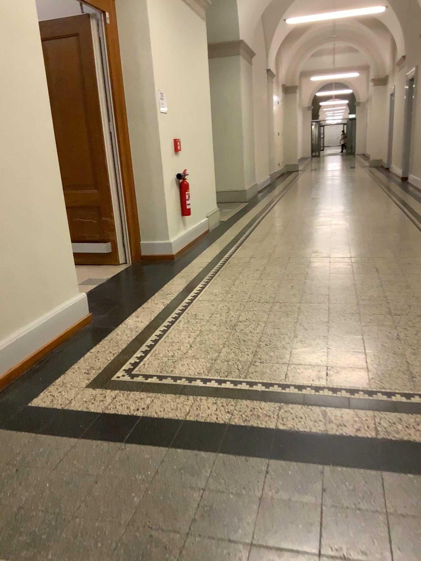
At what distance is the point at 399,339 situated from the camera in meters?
2.70

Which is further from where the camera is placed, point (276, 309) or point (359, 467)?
point (276, 309)

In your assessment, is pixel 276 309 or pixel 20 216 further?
pixel 276 309

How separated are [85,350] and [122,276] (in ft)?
5.77

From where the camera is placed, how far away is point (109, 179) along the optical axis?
4.69 metres

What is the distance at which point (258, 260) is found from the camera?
15.5 feet

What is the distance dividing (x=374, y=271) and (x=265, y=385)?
2166mm

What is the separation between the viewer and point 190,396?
2244mm

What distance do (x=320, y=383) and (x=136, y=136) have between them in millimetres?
3385

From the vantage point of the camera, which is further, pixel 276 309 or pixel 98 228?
pixel 98 228

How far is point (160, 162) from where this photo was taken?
15.8ft

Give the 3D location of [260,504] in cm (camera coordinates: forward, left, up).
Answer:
(154, -17, -76)

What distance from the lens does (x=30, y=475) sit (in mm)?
1749

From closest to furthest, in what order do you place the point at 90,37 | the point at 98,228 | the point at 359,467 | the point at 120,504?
the point at 120,504
the point at 359,467
the point at 90,37
the point at 98,228

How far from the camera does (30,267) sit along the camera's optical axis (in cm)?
274

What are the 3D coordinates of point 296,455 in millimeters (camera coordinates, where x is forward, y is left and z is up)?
(1773, -330, -693)

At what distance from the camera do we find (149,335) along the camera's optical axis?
119 inches

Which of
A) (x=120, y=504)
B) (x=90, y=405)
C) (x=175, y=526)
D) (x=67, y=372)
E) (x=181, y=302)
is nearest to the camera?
(x=175, y=526)

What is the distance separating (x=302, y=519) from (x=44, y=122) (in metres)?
2.52

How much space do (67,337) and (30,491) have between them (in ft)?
4.79

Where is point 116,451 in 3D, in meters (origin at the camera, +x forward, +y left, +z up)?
(1.86, 0.37, -0.71)

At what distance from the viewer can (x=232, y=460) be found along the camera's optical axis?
1769mm

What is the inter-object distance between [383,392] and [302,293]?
1526mm
